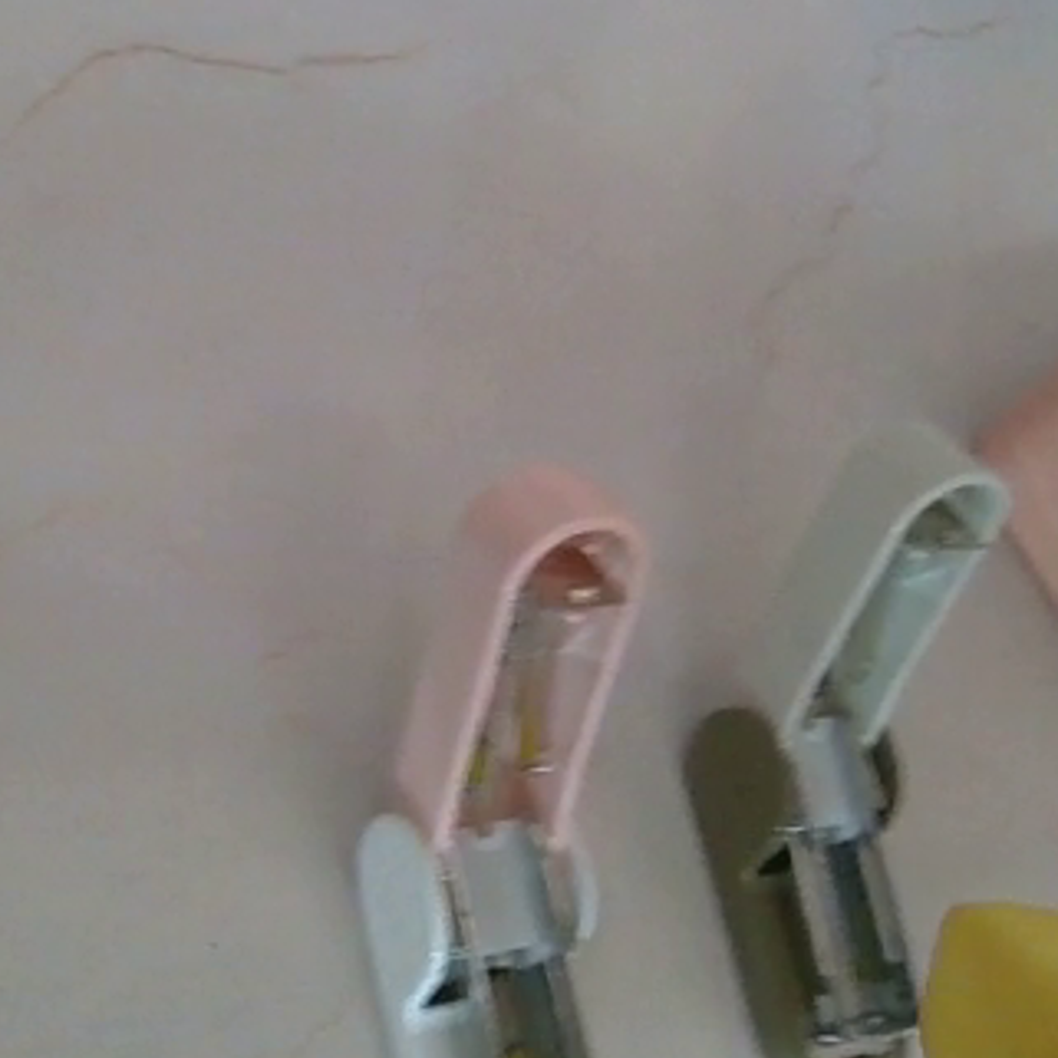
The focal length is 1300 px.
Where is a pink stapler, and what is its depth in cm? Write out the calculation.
Position in the image: (472, 875)
Edge pixels: (357, 866), (591, 875)
Size in the image = √((591 − 357)² + (875 − 866)²) = 234 px
Real size ≈ 3.5 cm
Depth = focal length × real size ÷ size in the image = 1300 × 3.5 ÷ 234 = 19.4 cm
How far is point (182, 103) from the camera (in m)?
0.262
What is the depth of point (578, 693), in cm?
18.2
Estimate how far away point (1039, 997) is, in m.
0.078
